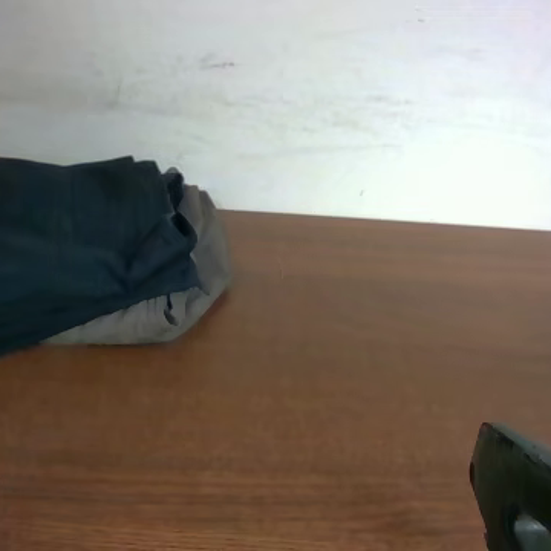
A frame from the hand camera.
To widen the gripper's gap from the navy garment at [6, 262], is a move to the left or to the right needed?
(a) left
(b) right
b
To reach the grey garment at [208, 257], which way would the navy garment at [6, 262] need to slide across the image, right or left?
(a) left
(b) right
b
